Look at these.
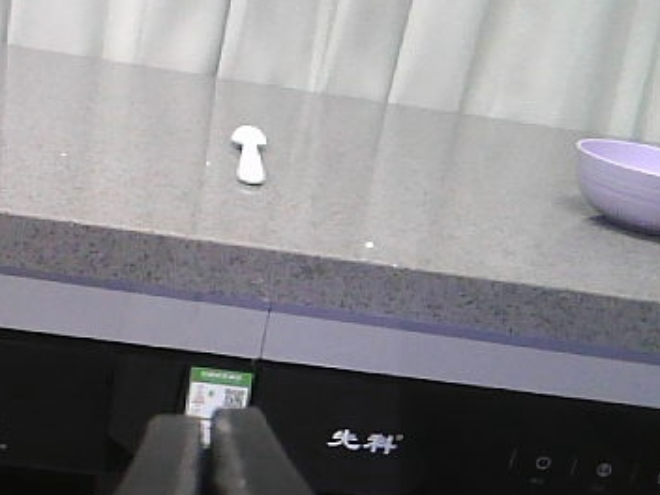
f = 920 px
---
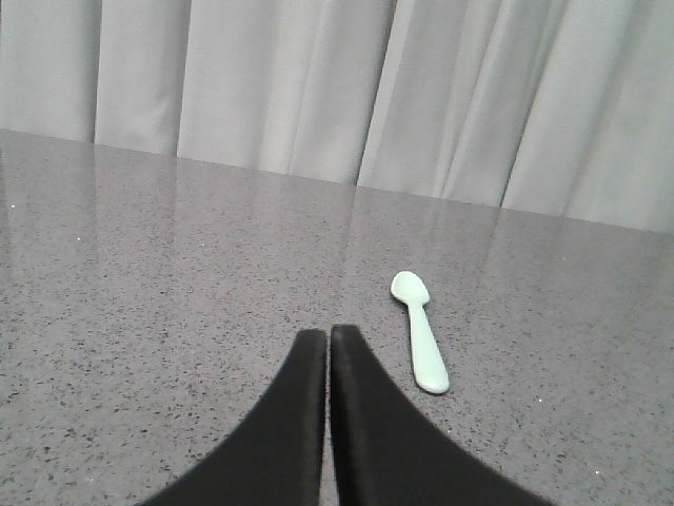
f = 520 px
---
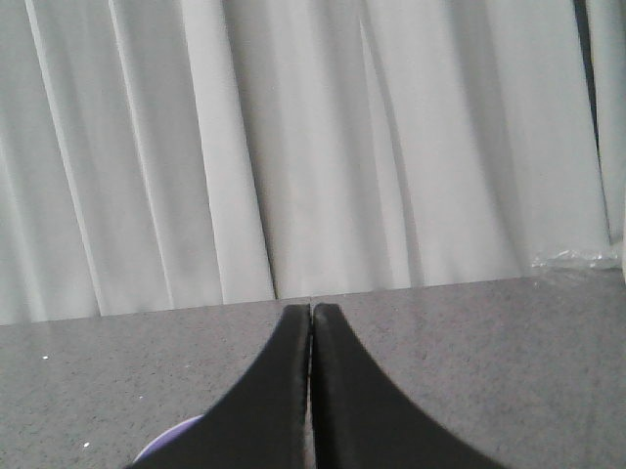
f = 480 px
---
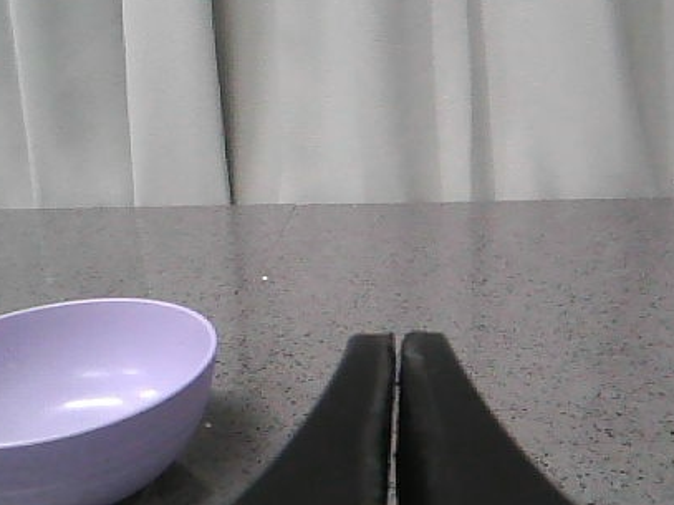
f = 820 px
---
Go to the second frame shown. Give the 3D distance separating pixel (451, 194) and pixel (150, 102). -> roughly 46.2 centimetres
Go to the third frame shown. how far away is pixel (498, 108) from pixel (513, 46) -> I get 9.3 centimetres.
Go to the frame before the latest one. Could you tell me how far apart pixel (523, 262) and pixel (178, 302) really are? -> Roughly 59.4 centimetres in a straight line.
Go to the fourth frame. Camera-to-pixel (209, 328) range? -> 38.5 centimetres, roughly.
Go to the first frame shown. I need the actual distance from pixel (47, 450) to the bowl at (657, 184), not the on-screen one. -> About 51.0 centimetres apart.
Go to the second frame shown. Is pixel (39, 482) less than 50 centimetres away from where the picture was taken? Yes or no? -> yes
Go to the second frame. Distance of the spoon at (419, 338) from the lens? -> Around 37.5 centimetres.
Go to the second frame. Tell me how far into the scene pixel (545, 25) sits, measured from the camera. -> Roughly 73.8 centimetres from the viewpoint.
